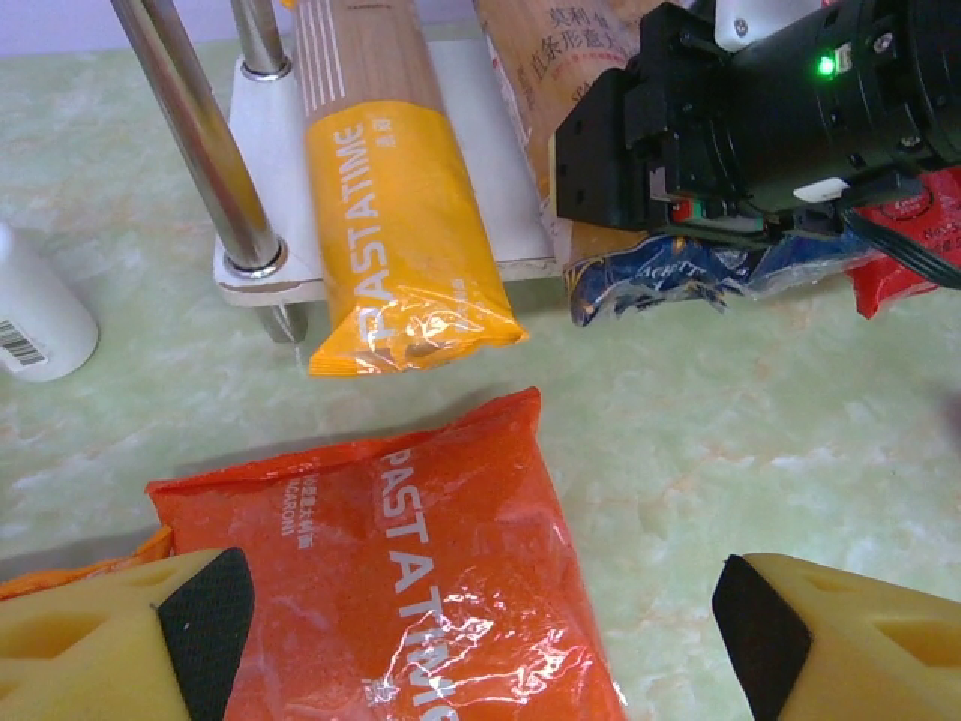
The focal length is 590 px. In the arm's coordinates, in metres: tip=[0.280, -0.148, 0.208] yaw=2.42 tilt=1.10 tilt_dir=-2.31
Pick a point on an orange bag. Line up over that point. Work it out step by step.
Orange bag: at (376, 586)
Where the gripper would land: (467, 657)
Offset right in the picture ≈ -0.035 m
Offset up in the picture ≈ 0.023 m
Picture right, in the arm's axes = (cos(yaw), sin(yaw)) = (cos(2.42), sin(2.42)) = (-0.751, 0.661)
Picture up, in the arm's axes = (-sin(yaw), cos(yaw)) = (-0.661, -0.751)
Move = offset right × picture right + offset up × picture up = -0.035 × (-0.751, 0.661) + 0.023 × (-0.661, -0.751) = (0.011, -0.040) m
New position = tip + move = (0.280, -0.148) + (0.011, -0.040) = (0.291, -0.188) m
Distance to move = √(0.011² + (-0.040)²) = 0.041 m
Lined up before moving (within 0.02 m)? 0.041 ≥ 0.02, so no
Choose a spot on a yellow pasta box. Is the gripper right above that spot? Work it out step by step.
Yellow pasta box: at (398, 226)
Where the gripper would land: (467, 657)
Offset right in the picture ≈ -0.036 m
Offset up in the picture ≈ 0.164 m
Picture right, in the arm's axes = (cos(yaw), sin(yaw)) = (cos(2.42), sin(2.42)) = (-0.751, 0.661)
Picture up, in the arm's axes = (-sin(yaw), cos(yaw)) = (-0.661, -0.751)
Move = offset right × picture right + offset up × picture up = -0.036 × (-0.751, 0.661) + 0.164 × (-0.661, -0.751) = (-0.081, -0.147) m
New position = tip + move = (0.280, -0.148) + (-0.081, -0.147) = (0.199, -0.295) m
Distance to move = √((-0.081)² + (-0.147)²) = 0.168 m
Lined up (within 0.02 m)? 0.168 ≥ 0.02, so no
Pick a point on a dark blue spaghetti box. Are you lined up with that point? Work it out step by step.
Dark blue spaghetti box: at (676, 278)
Where the gripper would land: (467, 657)
Offset right in the picture ≈ 0.086 m
Offset up in the picture ≈ 0.146 m
Picture right, in the arm's axes = (cos(yaw), sin(yaw)) = (cos(2.42), sin(2.42)) = (-0.751, 0.661)
Picture up, in the arm's axes = (-sin(yaw), cos(yaw)) = (-0.661, -0.751)
Move = offset right × picture right + offset up × picture up = 0.086 × (-0.751, 0.661) + 0.146 × (-0.661, -0.751) = (-0.161, -0.053) m
New position = tip + move = (0.280, -0.148) + (-0.161, -0.053) = (0.119, -0.201) m
Distance to move = √((-0.161)² + (-0.053)²) = 0.169 m
Lined up (within 0.02 m)? 0.169 ≥ 0.02, so no
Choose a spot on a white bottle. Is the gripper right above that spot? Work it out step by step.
White bottle: at (30, 316)
Where the gripper would land: (467, 657)
Offset right in the picture ≈ -0.219 m
Offset up in the picture ≈ 0.144 m
Picture right, in the arm's axes = (cos(yaw), sin(yaw)) = (cos(2.42), sin(2.42)) = (-0.751, 0.661)
Picture up, in the arm's axes = (-sin(yaw), cos(yaw)) = (-0.661, -0.751)
Move = offset right × picture right + offset up × picture up = -0.219 × (-0.751, 0.661) + 0.144 × (-0.661, -0.751) = (0.069, -0.253) m
New position = tip + move = (0.280, -0.148) + (0.069, -0.253) = (0.349, -0.401) m
Distance to move = √(0.069² + (-0.253)²) = 0.262 m
Lined up (within 0.02 m)? 0.262 ≥ 0.02, so no
